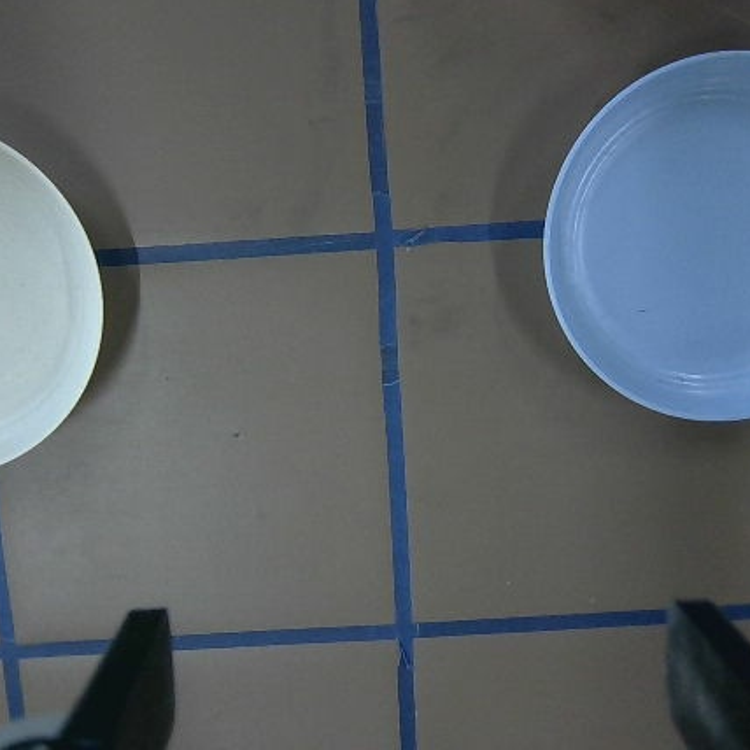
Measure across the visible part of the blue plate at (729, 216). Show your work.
Actual size ~ 20.2 cm
Opposite edges: (728, 53), (728, 419)
Size in the image = 419 - 53 = 366 px
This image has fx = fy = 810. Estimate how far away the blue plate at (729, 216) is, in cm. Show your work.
Depth = focal length * actual size / size in the image = 810 * 20.2 / 366 = 44.7 cm
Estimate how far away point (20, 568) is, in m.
0.498
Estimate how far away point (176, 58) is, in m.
0.455
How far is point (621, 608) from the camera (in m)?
0.499
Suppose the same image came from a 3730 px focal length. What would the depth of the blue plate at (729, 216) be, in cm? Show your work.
Depth = focal length * actual size / size in the image = 3730 * 20.2 / 366 = 205.9 cm
